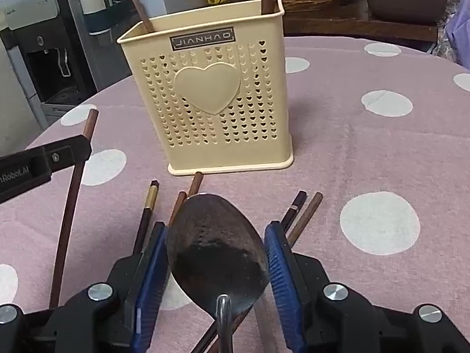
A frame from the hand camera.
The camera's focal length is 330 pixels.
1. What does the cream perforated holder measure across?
0.129 m
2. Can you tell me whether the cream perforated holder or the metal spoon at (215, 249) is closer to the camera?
the metal spoon
